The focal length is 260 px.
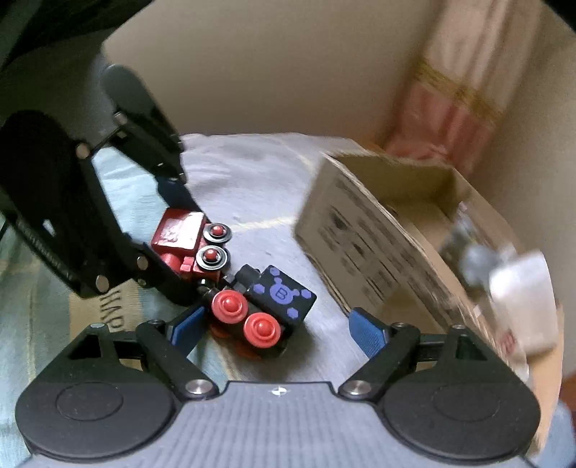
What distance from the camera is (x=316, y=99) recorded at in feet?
1.756

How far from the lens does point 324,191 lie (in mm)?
178

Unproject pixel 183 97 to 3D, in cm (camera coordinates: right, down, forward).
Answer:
(-18.2, -28.5, 43.1)

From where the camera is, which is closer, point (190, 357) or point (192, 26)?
point (190, 357)

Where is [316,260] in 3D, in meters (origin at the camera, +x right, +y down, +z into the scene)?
(0.028, 0.010, 0.202)

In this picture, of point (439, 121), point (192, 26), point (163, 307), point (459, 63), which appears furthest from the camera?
point (439, 121)

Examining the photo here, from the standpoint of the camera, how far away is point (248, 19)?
13.76 inches

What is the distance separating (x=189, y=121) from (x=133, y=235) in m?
0.395

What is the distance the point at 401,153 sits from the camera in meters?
0.621

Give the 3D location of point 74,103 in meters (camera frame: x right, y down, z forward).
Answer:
(-0.099, -0.070, 0.088)

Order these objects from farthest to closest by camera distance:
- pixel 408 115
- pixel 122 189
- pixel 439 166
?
pixel 408 115 → pixel 439 166 → pixel 122 189

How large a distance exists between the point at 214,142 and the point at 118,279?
0.220 metres

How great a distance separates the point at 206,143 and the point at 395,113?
584mm

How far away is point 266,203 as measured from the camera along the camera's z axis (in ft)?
0.789

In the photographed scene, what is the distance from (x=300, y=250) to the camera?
214 millimetres

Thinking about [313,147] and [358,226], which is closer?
[358,226]

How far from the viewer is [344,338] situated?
172 millimetres

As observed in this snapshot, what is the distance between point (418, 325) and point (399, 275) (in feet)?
0.102

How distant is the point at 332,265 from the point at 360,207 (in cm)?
5.0

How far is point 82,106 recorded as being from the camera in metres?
0.093

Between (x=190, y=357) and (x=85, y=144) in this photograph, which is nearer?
(x=85, y=144)

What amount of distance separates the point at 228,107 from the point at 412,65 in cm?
47.3

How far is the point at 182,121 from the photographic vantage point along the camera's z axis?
47.2cm
